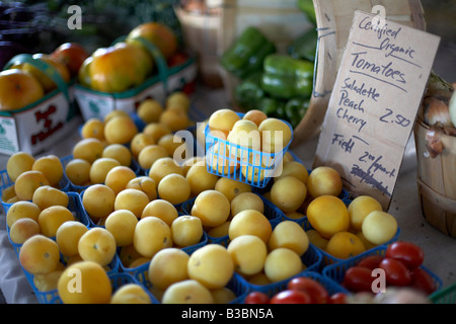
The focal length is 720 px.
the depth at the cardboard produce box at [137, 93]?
Approximately 127 centimetres

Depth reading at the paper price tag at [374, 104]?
Approximately 95 centimetres

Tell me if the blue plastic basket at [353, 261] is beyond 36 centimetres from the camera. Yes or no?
Yes

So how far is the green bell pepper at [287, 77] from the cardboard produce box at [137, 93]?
Approximately 26 centimetres

